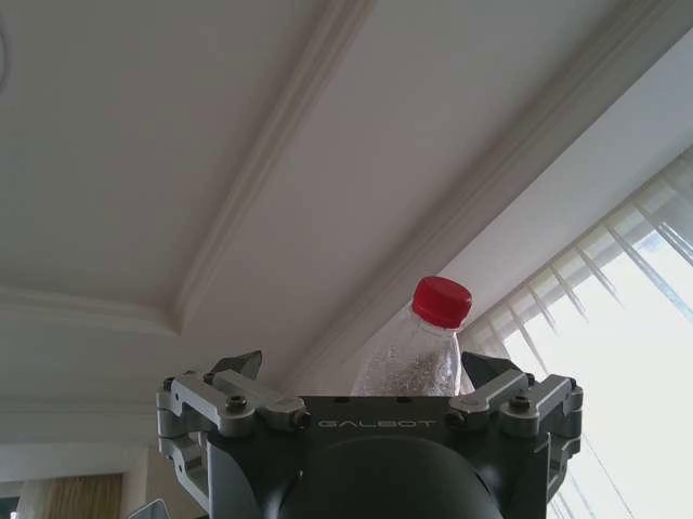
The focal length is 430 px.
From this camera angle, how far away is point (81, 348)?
2.337 metres

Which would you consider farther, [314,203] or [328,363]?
[328,363]

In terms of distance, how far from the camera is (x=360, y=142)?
1779mm

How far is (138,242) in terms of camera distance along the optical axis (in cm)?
206.5

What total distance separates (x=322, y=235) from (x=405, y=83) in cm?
83.4

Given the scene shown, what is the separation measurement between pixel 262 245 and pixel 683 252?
6.883 ft

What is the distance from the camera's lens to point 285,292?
2429mm

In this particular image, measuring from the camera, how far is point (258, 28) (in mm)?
1490

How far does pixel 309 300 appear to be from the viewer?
255.0 centimetres

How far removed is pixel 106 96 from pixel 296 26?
0.735m

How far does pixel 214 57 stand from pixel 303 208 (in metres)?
0.725

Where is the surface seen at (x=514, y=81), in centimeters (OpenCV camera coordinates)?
(72.6, -75.5, 175.7)

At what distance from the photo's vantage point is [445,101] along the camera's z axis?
173.6 centimetres

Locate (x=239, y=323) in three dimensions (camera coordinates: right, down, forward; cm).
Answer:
(-60.9, 37.4, 254.2)

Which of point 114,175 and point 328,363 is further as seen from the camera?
point 328,363

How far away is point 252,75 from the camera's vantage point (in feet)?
5.268

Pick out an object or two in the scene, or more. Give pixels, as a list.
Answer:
- red cap (442, 301)

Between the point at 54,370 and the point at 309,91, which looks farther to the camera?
the point at 54,370
